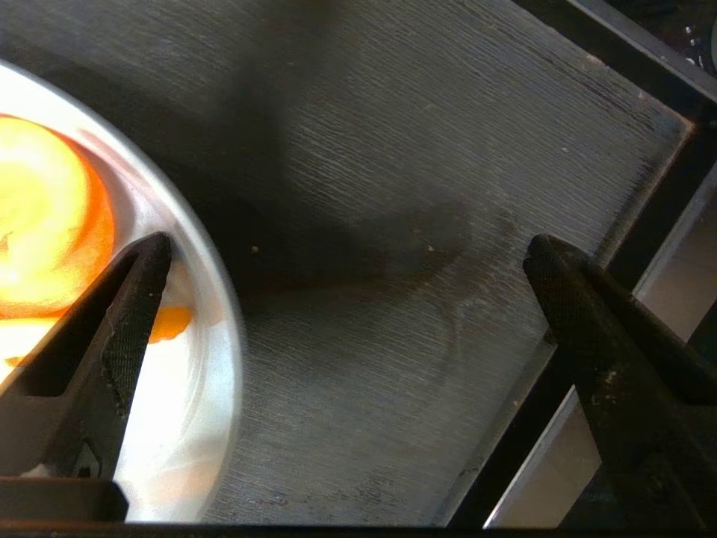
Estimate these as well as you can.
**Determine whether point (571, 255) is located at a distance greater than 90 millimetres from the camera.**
yep

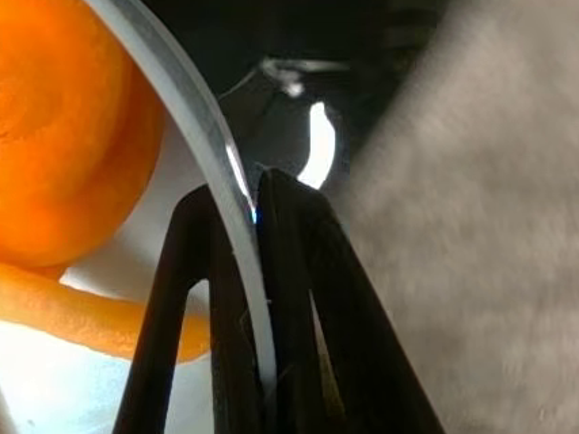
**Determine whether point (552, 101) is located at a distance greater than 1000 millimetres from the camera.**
nope

